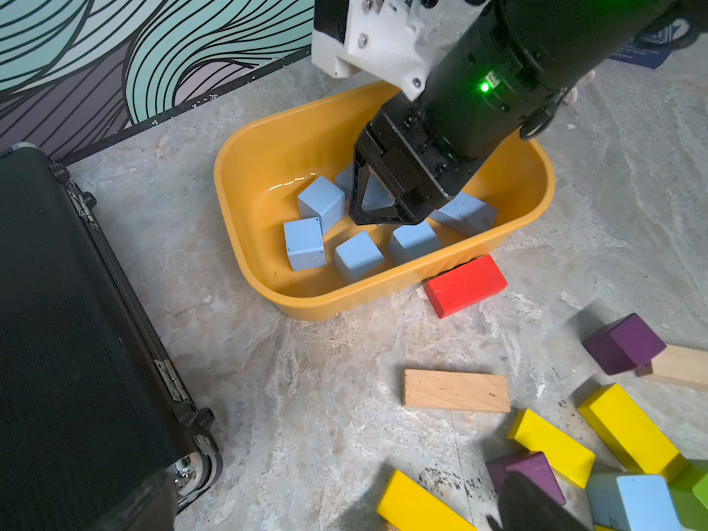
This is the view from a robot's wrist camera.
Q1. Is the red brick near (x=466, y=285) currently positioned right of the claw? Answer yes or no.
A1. Yes

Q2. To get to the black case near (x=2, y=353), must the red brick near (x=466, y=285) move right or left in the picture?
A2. Left

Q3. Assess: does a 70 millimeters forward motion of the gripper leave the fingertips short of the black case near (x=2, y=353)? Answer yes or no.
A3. Yes

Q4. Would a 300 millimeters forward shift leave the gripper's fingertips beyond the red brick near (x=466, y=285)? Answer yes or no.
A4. Yes

